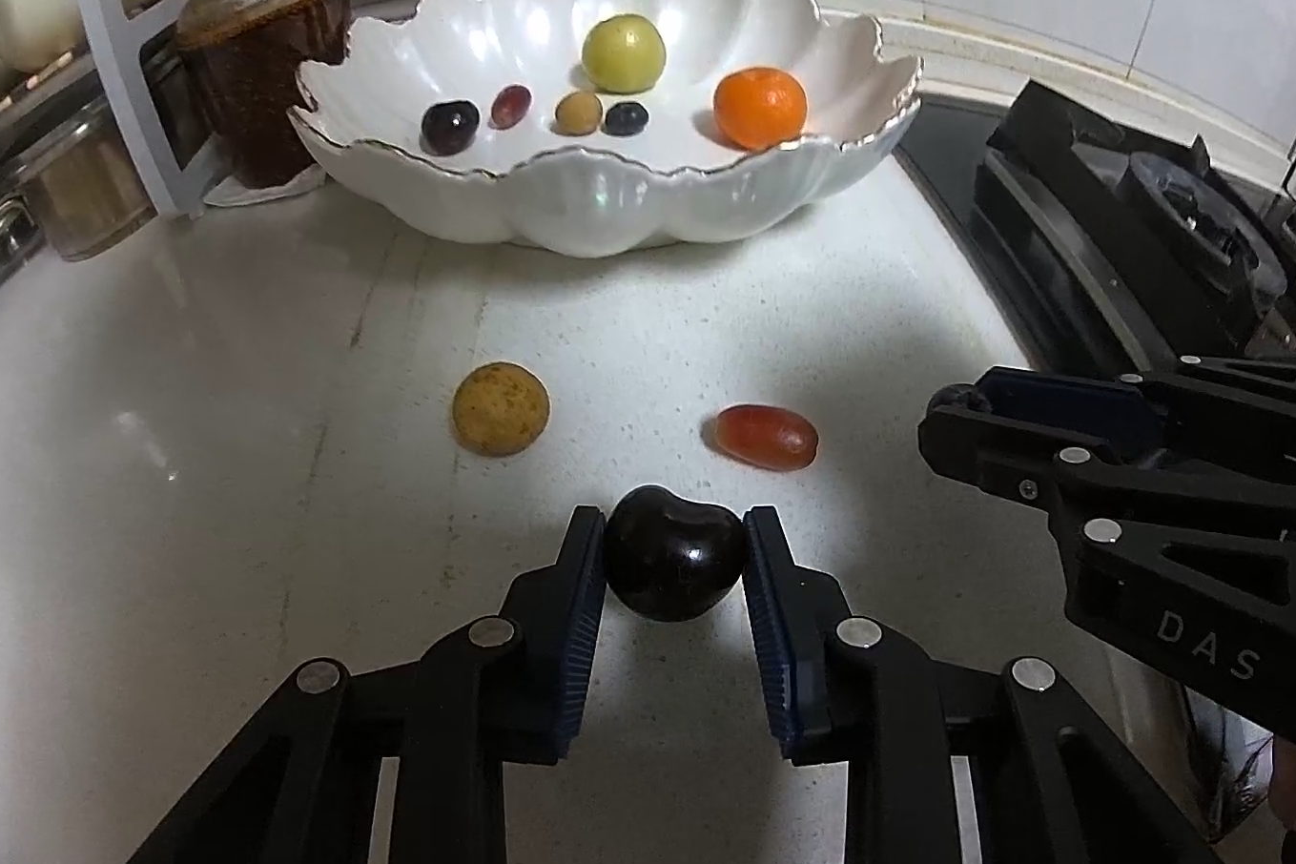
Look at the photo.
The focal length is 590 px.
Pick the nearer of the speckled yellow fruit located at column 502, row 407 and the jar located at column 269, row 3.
The speckled yellow fruit.
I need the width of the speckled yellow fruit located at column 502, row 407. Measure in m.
0.026 m.
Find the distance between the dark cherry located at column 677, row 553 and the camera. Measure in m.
0.109 m.
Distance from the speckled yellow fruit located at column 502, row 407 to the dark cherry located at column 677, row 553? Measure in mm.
69 mm.
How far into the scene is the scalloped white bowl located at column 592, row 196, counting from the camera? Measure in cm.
15.3 cm.
